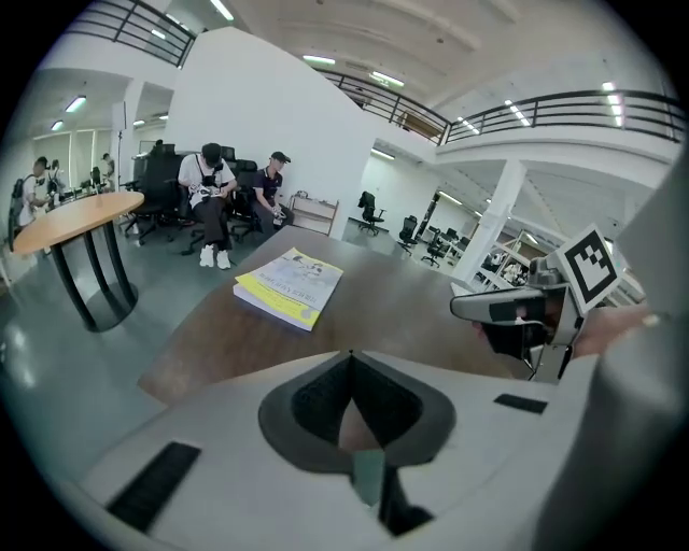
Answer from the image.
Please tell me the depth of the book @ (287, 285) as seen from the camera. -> about 0.38 m
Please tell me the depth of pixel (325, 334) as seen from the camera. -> about 0.31 m
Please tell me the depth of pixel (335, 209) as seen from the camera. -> about 2.44 m
